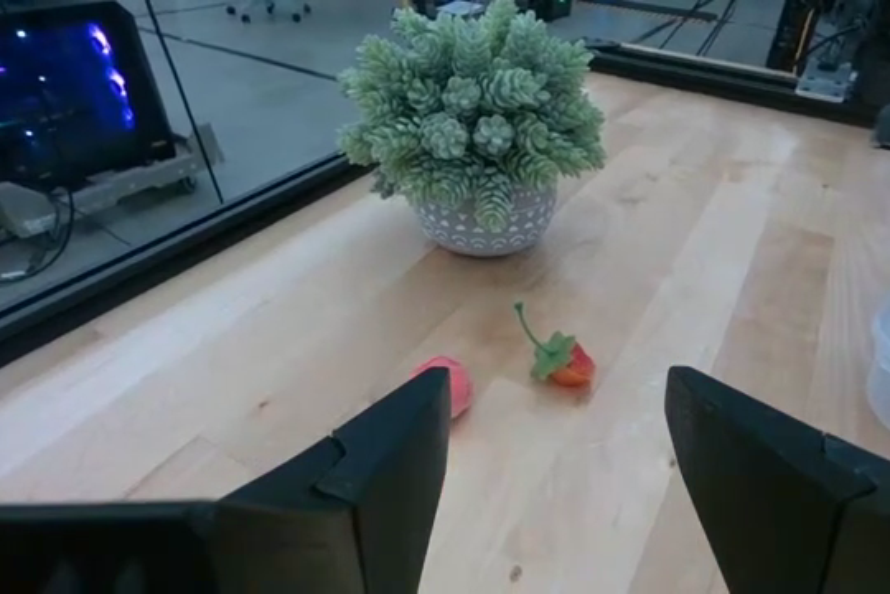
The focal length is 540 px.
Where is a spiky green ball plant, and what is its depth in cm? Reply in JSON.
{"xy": [480, 124], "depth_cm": 26.4}
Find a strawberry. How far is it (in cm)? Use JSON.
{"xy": [564, 365], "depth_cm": 25.6}
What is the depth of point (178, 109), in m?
2.091
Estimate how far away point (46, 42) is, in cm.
156.9
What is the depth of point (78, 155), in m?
1.721
